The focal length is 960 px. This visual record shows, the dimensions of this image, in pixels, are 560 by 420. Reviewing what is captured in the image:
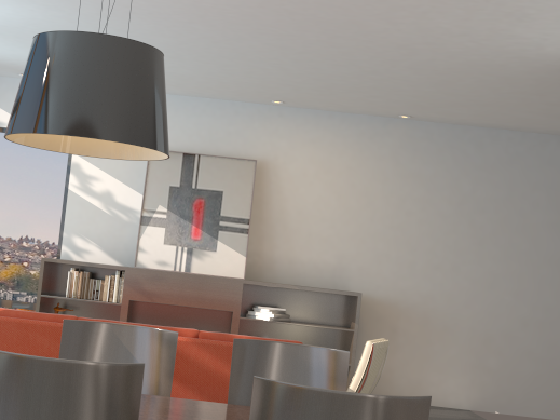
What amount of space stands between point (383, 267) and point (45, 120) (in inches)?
320

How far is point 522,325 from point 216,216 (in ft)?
11.9

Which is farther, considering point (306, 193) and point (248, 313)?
point (306, 193)

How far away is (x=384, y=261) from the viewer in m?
10.8

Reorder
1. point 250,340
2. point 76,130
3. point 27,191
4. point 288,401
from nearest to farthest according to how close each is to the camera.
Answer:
point 288,401, point 76,130, point 250,340, point 27,191

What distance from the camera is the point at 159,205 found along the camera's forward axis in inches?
411

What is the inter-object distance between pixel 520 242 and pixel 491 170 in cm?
87

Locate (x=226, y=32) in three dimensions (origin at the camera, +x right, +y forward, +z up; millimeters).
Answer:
(-440, 7775, 1430)

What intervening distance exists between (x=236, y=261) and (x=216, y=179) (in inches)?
37.3

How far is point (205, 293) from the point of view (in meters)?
9.99

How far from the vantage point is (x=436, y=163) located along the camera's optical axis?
35.9 ft

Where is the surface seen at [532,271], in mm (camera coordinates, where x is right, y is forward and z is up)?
(2790, 10949, -689)

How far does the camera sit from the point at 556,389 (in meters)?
10.9

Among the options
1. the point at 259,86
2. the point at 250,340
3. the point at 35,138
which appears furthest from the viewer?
the point at 259,86

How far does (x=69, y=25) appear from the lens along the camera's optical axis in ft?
26.2

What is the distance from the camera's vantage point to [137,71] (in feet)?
10.1

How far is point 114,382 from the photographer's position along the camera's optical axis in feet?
8.01

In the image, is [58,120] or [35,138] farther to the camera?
[35,138]

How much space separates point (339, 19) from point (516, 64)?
1.71m

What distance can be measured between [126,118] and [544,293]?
8700 mm

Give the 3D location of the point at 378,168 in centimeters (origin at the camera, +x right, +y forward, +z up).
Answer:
(109, 1090, 46)

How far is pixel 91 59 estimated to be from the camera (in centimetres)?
302

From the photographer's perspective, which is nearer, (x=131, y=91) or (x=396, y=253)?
(x=131, y=91)
